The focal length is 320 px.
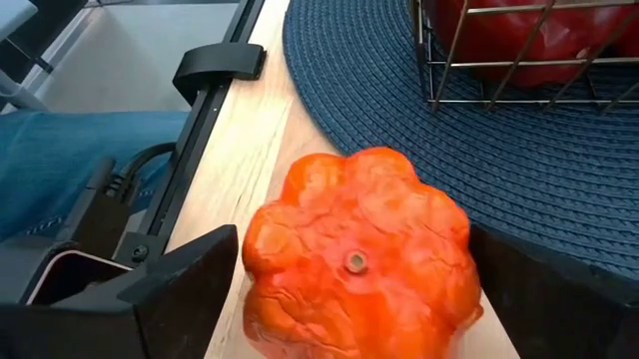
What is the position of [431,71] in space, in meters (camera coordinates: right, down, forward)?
(0.060, -0.060, 0.175)

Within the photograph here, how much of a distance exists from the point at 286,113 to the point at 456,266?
0.423ft

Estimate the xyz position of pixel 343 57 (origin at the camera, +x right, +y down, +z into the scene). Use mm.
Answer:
(14, -75, 193)

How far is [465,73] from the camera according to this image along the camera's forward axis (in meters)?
0.173

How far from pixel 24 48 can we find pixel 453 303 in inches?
79.92

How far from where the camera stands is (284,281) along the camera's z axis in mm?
87

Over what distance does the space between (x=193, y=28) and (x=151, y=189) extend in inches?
64.39

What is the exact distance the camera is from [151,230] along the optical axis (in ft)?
0.532

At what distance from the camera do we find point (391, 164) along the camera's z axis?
0.101 metres

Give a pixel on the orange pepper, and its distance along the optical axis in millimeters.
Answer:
(360, 264), 85 millimeters

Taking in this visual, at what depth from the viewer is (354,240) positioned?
8.9 centimetres

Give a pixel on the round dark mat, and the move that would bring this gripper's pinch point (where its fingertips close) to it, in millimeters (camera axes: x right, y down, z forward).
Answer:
[400, 130], offset (30, -44, 55)

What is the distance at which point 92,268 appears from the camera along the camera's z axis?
0.119 meters

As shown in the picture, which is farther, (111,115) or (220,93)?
(111,115)

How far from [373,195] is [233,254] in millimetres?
48

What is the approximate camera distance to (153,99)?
1.348 metres

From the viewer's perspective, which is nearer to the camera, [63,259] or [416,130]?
[63,259]

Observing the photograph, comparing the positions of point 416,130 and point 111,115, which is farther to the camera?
point 111,115

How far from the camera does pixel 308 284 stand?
8.5 centimetres
